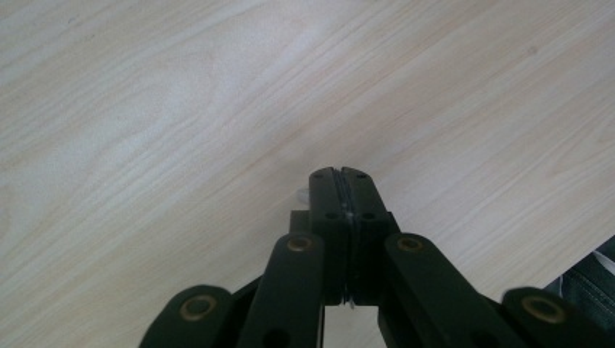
(1) how far apart the surface at x=560, y=28 and the surface at x=68, y=271
No need to be exact. Tell me briefly.
Solution: Roughly 0.33 m in a straight line.
(2) what is distance of the surface at x=125, y=118 to the camera
No need to be exact. Tell me briefly.
Solution: Maybe 0.16 m.
(3) The surface at x=68, y=271 is further than the surface at x=318, y=213 by how much? No need to be exact. Tell me briefly.
Solution: Close to 0.08 m.
(4) what depth is the surface at x=498, y=222 at
No need to be exact. Tell me briefly.
Solution: 0.21 m.
